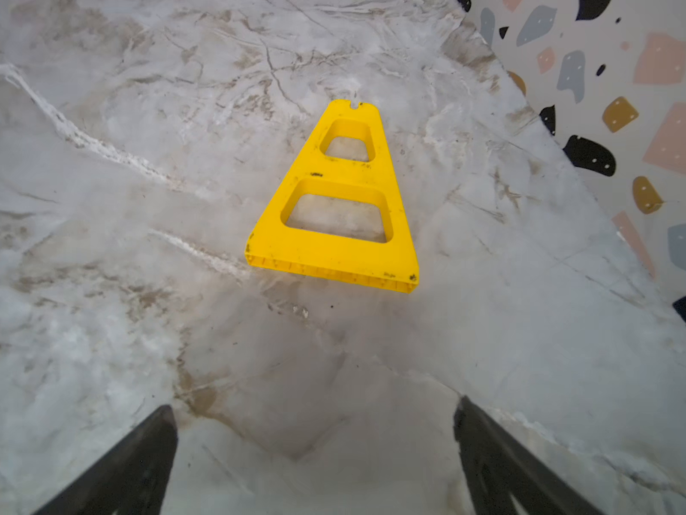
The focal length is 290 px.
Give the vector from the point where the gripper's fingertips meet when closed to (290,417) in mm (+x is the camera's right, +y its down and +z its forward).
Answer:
(-18, 22, 44)

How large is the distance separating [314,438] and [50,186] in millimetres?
219

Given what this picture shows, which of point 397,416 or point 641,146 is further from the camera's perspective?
point 641,146

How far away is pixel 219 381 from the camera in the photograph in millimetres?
141

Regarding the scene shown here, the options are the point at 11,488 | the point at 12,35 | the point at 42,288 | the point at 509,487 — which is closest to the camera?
the point at 509,487

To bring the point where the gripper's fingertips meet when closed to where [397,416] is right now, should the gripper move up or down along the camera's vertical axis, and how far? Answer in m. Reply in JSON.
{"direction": "down", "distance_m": 0.023}

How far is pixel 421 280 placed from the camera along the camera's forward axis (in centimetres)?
17.6

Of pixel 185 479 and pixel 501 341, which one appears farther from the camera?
pixel 501 341

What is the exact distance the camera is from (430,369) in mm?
157

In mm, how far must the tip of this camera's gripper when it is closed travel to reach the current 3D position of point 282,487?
60

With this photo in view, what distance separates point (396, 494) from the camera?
0.436ft

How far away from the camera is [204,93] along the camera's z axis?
0.715 ft

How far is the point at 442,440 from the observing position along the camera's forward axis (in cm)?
14.4

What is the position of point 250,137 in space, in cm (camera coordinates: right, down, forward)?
(-6.8, -8.2, 20.5)

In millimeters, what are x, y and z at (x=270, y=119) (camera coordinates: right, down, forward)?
(-56, -98, 215)

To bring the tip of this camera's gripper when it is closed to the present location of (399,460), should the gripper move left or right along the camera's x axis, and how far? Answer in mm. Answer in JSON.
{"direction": "right", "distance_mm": 34}

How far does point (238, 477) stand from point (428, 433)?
91 millimetres

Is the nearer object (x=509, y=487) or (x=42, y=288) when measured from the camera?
(x=509, y=487)

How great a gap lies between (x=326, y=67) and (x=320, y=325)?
0.672 ft

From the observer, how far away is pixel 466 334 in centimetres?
16.7

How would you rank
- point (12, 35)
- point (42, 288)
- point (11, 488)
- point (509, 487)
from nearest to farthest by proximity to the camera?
point (509, 487), point (11, 488), point (42, 288), point (12, 35)

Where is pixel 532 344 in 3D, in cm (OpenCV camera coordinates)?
(10.3, 4.4, 16.9)

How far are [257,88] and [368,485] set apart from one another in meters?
0.26

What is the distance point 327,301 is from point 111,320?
117mm

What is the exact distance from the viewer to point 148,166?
186 mm

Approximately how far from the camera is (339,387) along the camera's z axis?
0.483 feet

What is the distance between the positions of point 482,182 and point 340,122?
0.11 meters
